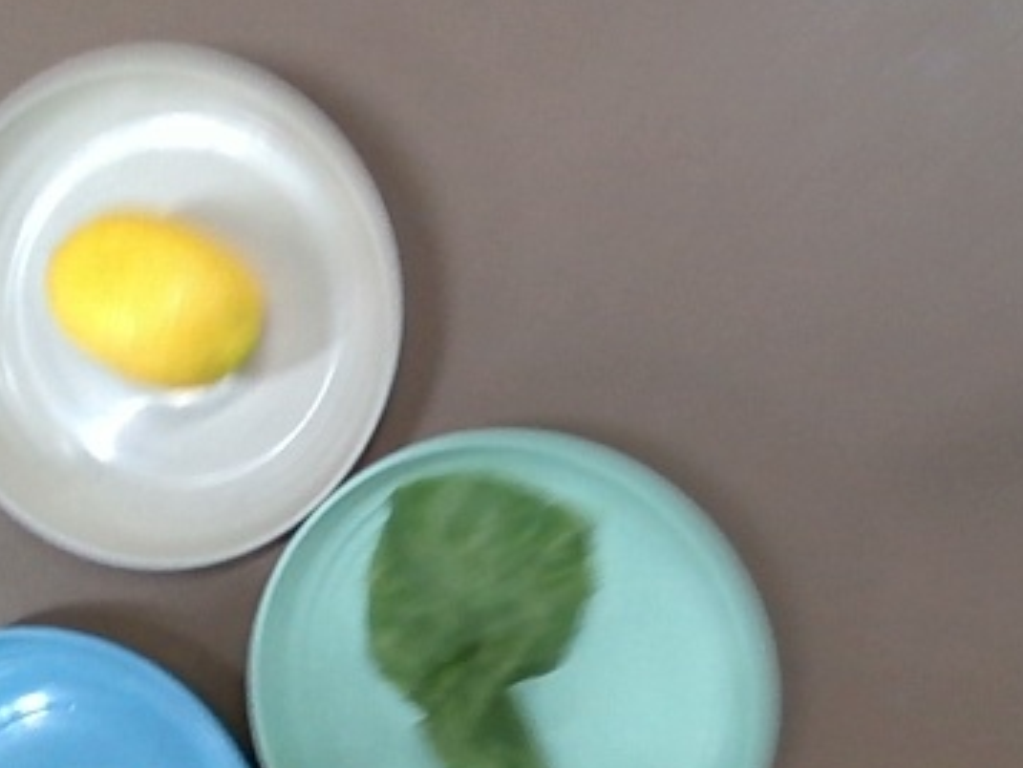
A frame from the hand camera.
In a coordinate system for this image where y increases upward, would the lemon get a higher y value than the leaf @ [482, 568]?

yes

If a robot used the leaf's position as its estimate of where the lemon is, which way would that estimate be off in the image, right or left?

right

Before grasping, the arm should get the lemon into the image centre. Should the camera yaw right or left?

left

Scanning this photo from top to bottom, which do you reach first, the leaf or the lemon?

the lemon

